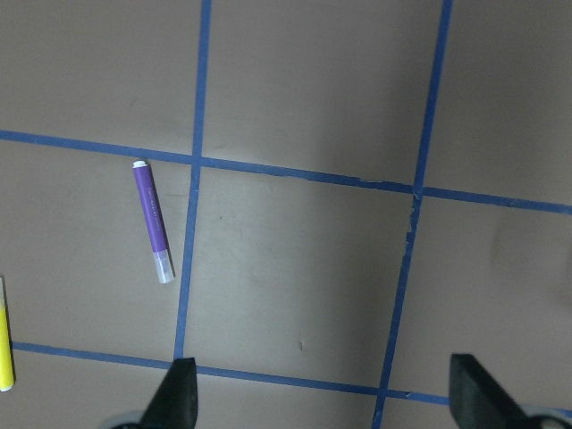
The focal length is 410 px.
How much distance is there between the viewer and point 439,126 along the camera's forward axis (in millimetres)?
438

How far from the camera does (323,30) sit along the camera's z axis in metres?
0.422

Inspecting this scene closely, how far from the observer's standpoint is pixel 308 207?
45.2 centimetres

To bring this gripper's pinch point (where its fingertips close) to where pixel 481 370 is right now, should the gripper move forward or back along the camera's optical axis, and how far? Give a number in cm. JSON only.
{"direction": "back", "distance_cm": 3.0}

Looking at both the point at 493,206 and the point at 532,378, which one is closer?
the point at 493,206

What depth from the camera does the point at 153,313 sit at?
0.471 metres

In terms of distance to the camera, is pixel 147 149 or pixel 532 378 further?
pixel 532 378

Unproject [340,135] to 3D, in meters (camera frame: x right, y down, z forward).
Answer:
(0.055, -0.086, 0.439)

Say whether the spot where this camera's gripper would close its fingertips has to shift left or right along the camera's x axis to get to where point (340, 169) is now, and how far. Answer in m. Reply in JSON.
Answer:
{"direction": "right", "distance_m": 0.044}

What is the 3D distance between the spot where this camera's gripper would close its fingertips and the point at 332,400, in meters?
0.371

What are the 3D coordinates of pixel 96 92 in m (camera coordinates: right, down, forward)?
(-0.200, -0.129, 0.430)

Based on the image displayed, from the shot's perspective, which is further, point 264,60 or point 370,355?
point 370,355

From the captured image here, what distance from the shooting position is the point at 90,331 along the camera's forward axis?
0.474 meters

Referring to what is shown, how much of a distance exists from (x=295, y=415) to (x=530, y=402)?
28.2 cm

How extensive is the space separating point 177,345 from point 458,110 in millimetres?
404

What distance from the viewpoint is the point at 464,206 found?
453 mm

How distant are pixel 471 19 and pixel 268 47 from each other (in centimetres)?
20.8

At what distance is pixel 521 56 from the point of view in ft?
1.400

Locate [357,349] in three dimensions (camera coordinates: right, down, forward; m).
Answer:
(0.079, 0.154, 0.480)

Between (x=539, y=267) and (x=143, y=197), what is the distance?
0.443 metres

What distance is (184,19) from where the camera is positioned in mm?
419

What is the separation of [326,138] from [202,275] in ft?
0.668

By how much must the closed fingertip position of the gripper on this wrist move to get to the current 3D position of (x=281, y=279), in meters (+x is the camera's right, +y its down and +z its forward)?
(-0.021, 0.013, 0.305)

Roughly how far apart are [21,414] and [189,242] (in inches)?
11.69

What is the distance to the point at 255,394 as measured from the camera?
489mm
